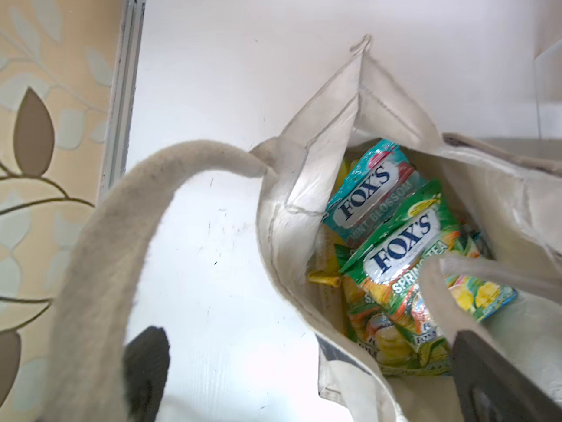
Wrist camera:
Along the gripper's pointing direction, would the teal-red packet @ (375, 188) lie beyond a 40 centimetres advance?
No.
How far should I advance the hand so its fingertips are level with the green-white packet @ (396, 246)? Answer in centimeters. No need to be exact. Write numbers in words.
Seventeen centimetres.
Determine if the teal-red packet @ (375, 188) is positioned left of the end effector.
No.
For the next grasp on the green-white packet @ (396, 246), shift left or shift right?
Right.
